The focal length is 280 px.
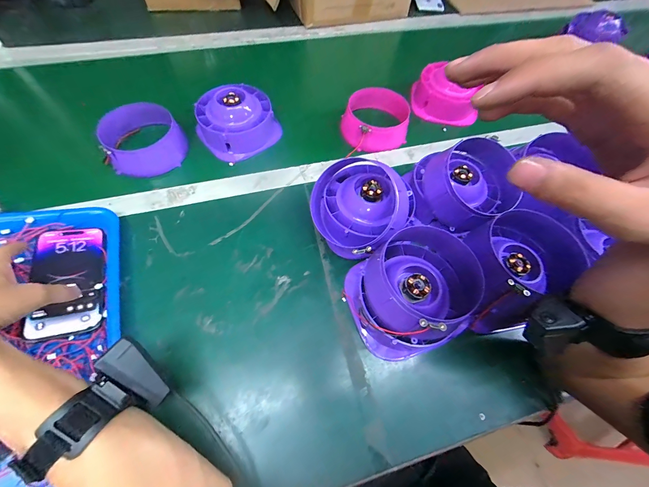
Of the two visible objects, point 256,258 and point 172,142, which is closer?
point 256,258

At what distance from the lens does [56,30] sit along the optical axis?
2.018 feet

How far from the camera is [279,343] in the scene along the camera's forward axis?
348 millimetres

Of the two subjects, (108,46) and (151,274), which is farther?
(108,46)

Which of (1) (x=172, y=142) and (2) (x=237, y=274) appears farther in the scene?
(1) (x=172, y=142)

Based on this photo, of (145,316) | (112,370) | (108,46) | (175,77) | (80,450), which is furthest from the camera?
(175,77)

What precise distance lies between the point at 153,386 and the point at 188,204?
26.4 centimetres

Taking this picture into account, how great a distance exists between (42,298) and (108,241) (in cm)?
11.5

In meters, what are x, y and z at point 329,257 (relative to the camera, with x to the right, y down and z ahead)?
(0.008, 0.020, 0.402)

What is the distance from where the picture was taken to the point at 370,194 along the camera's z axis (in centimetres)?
37.2

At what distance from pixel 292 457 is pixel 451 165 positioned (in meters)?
0.436

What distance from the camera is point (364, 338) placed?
35.2 cm

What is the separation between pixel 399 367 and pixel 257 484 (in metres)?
0.195

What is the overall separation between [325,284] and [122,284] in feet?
0.868

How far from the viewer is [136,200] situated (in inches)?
16.60

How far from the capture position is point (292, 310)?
1.197ft

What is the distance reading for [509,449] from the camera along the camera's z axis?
94.4 cm

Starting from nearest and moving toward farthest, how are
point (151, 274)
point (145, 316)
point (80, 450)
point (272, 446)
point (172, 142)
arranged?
point (80, 450), point (272, 446), point (145, 316), point (151, 274), point (172, 142)

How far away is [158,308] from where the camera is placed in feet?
1.138

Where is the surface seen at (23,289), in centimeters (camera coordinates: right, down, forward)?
(-28.3, 4.3, 25.9)

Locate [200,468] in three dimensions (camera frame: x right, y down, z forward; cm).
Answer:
(-11.2, 20.2, 24.7)

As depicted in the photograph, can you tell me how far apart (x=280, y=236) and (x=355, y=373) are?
212 mm

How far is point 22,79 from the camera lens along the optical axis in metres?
0.617
